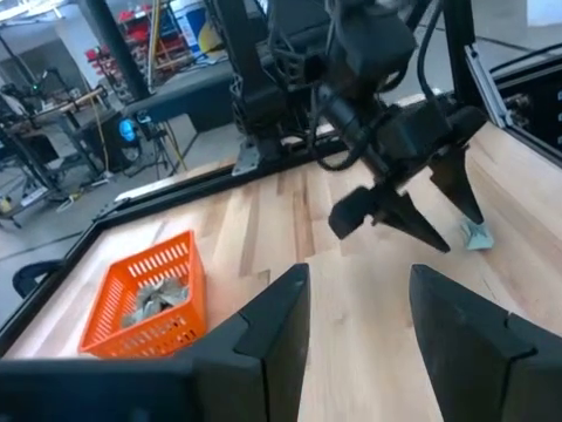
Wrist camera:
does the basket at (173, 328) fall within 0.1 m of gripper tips no
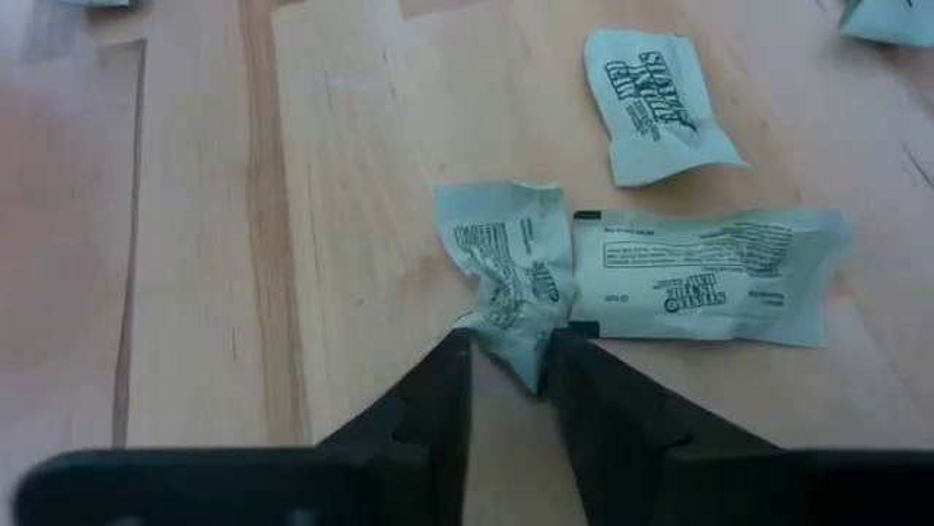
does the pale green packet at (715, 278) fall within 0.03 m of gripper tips no
